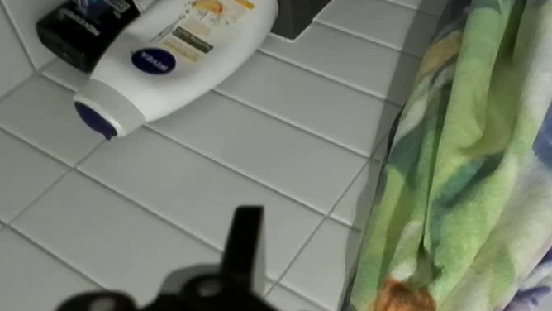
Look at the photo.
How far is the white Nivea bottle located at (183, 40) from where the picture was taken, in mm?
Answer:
599 millimeters
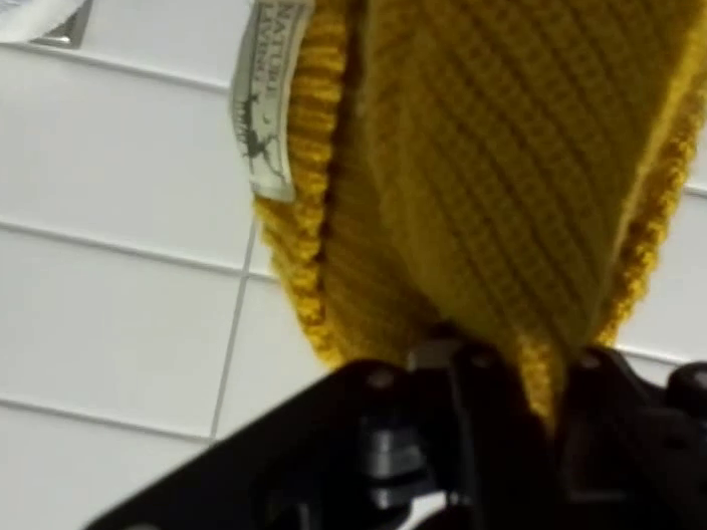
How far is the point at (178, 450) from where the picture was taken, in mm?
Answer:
325 millimeters
